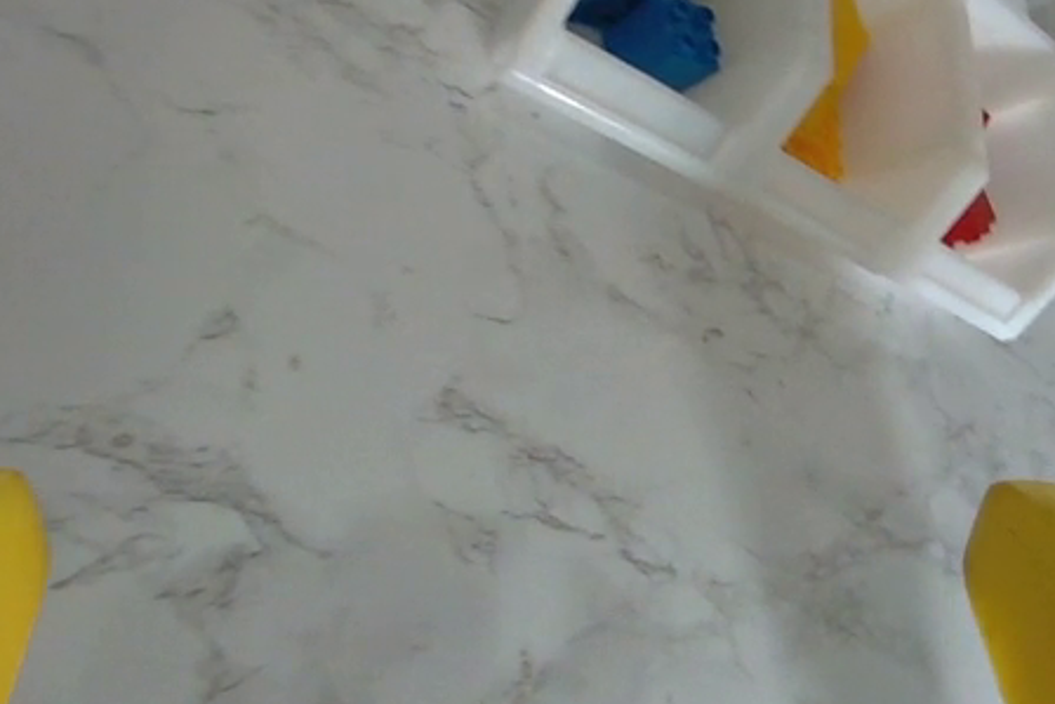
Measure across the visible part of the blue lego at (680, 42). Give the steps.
True size ≈ 4.4 cm
Endpoints: (630, 14), (718, 64)
Size in the image = √((718 - 630)² + (64 - 14)²) = 101 px
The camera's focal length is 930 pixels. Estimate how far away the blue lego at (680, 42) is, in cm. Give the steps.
Depth = focal length × true size / size in the image = 930 × 4.4 / 101 = 40.5 cm
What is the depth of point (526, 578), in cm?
32.2
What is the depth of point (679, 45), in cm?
39.0
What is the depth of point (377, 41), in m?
0.352
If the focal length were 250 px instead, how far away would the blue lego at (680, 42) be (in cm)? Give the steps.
Depth = focal length × true size / size in the image = 250 × 4.4 / 101 = 10.9 cm
